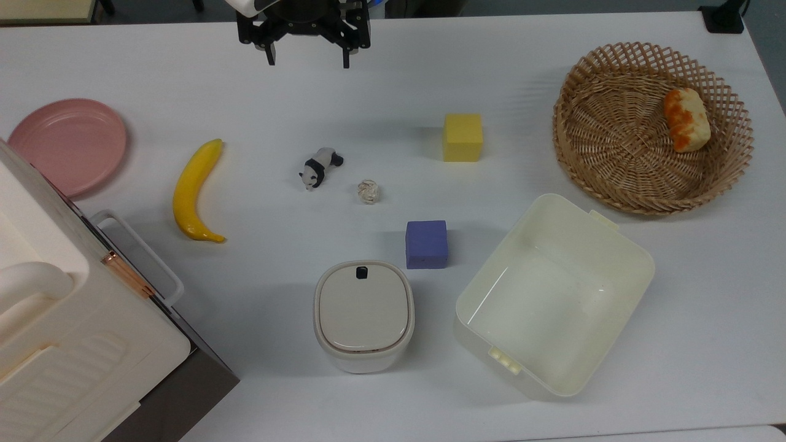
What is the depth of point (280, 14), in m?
0.56
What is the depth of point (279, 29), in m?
0.61
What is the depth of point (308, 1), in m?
0.54
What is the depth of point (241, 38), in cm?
63.2
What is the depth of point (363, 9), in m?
0.61
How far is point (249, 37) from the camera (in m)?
0.63
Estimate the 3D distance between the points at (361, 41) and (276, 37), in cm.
9.7
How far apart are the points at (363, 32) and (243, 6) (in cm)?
17.1
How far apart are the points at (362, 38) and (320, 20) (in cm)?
5.3
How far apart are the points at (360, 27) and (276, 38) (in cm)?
9.8
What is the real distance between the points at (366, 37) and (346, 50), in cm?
3.7
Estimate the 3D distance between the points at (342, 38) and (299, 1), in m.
0.10
